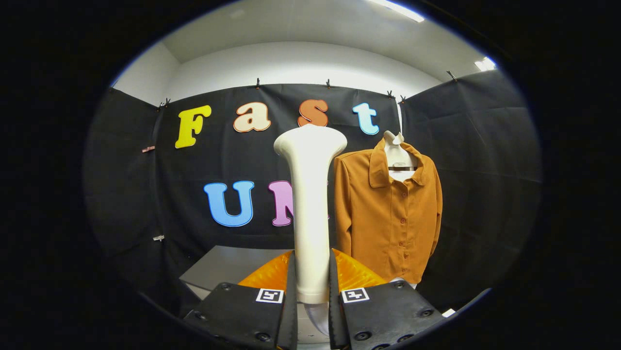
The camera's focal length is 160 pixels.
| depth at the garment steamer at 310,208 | 13.5 centimetres |
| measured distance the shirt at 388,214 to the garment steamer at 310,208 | 38.6 centimetres |
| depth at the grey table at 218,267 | 39.1 centimetres |
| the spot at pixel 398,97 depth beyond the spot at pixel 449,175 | 41.3 centimetres |
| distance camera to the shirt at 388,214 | 43.4 centimetres |
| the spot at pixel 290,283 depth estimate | 7.9 centimetres |
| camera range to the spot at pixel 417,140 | 100.6 centimetres |
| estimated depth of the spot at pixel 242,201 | 85.0 centimetres |
